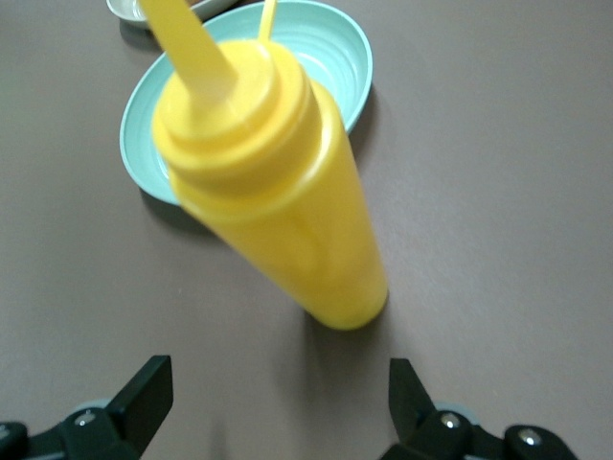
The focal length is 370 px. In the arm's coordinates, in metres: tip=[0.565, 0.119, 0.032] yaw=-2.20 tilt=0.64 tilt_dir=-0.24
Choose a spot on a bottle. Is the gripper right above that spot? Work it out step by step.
Bottle: pixel (279, 201)
Where the gripper would land: (307, 375)
Gap right in the image ≈ 0.031 m (as if seen from straight overhead; perspective puts the point's pixel left of the landing spot)
Gap up in the image ≈ 0.022 m
Image right, in the arm's axes = (cos(yaw), sin(yaw)) = (cos(-2.20), sin(-2.20)) = (-0.589, -0.808)
Image up, in the arm's axes = (-sin(yaw), cos(yaw)) = (0.808, -0.589)
Move = gap right × image right + gap up × image up = 0.031 × (-0.589, -0.808) + 0.022 × (0.808, -0.589) = (0.000, -0.038) m
Target = tip + move = (0.565, 0.119) + (0.000, -0.038) = (0.565, 0.081) m
Length of the move = √(0.000² + (-0.038)²) = 0.038 m
Lined up (within 0.02 m)? 0.038 ≥ 0.02, so no
